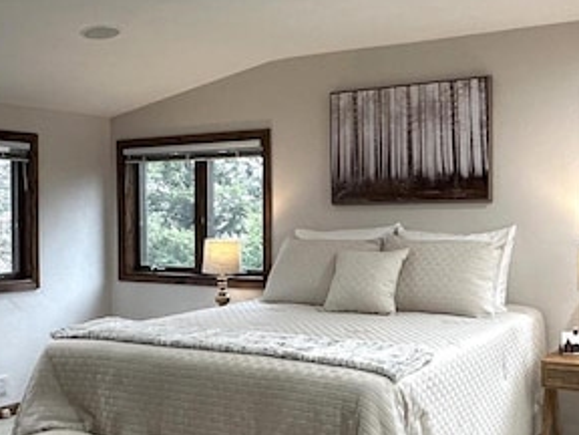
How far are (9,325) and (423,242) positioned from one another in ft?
8.98

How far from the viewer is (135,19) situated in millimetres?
3738

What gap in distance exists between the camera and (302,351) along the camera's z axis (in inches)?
106

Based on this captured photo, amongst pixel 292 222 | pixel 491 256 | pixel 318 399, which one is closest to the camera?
pixel 318 399

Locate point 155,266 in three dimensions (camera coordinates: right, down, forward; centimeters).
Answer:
(-95, 35, 560)

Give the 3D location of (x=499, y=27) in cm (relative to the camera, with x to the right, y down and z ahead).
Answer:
(109, -98, 399)

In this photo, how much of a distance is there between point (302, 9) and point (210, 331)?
1.58 meters

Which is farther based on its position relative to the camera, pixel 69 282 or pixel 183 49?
pixel 69 282

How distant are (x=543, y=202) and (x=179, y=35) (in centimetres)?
207

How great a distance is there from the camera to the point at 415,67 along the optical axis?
4.36 metres

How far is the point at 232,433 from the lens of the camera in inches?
104

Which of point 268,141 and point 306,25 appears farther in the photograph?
point 268,141

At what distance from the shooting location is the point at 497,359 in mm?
3202

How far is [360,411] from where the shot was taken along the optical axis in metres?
2.36

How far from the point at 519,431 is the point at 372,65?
2197mm

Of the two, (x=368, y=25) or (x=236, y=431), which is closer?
(x=236, y=431)

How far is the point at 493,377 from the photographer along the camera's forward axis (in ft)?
10.3

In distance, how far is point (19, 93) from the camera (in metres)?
4.81

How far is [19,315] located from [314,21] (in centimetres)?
274

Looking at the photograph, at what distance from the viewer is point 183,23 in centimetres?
386

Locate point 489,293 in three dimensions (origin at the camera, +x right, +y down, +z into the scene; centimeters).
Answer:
(97, 36, 371)

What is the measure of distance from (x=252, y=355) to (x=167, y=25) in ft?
6.23

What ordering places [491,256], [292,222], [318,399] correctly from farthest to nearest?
[292,222]
[491,256]
[318,399]
